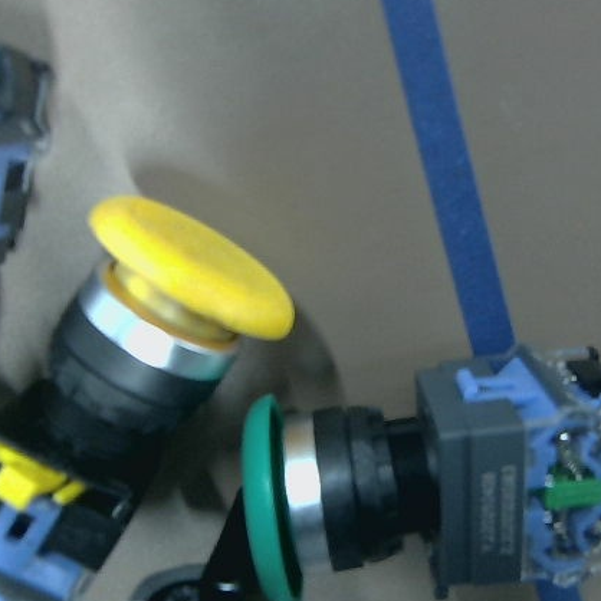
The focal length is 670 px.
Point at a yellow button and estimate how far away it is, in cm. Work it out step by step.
Position in the image: (187, 259)
Endpoints: (98, 205), (291, 325)
Size in the image = √((291 − 98)² + (325 − 205)²) = 227 px
True size ≈ 3.9 cm
Distance = focal length × true size / size in the image = 670 × 3.9 / 227 = 11.5 cm
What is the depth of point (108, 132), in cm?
13.4
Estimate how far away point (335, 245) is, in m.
0.14
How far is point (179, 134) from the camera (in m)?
0.14
